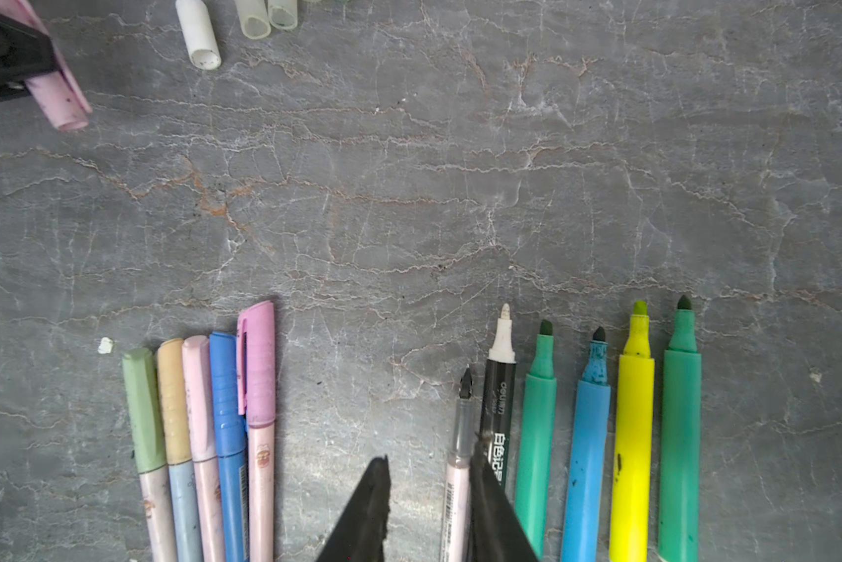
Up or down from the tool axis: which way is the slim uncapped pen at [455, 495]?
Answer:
Move the gripper down.
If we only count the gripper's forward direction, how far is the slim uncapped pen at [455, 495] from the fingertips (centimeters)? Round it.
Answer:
About 4 centimeters along the axis.
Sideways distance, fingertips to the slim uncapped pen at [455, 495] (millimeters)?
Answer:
16 millimeters right, more or less.
